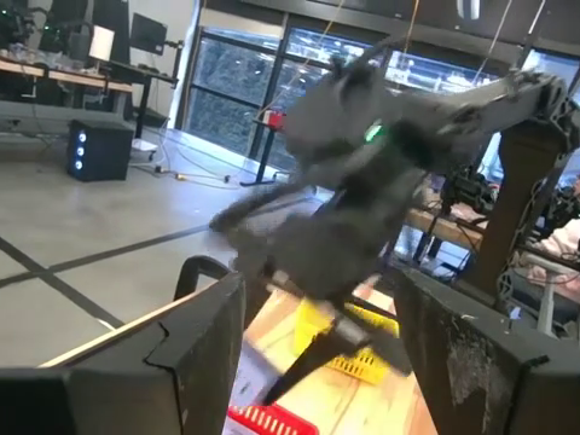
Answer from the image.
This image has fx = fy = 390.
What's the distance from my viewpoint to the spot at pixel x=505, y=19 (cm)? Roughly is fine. about 371 cm
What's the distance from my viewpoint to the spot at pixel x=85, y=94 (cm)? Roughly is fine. about 354 cm
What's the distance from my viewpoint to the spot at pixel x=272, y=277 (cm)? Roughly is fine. about 29 cm
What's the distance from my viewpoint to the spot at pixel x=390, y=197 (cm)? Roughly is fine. about 28 cm
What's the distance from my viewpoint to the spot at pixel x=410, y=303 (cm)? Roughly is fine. about 9 cm
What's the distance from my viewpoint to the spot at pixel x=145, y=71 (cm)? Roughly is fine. about 376 cm
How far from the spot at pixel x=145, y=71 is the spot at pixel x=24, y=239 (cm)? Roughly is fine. about 217 cm
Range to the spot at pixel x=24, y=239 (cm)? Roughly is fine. about 223 cm
